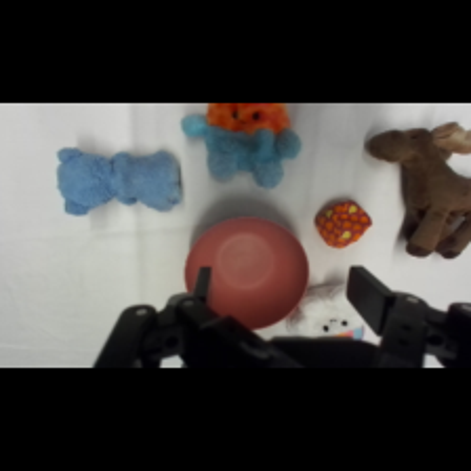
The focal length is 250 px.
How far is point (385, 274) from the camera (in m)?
0.425
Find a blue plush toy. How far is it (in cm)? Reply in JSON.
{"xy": [87, 181], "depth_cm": 32.2}
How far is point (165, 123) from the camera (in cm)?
35.9
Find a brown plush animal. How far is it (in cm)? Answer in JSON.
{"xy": [438, 198], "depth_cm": 33.2}
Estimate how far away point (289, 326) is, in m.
0.406
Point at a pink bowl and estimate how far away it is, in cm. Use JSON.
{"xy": [261, 270], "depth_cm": 41.8}
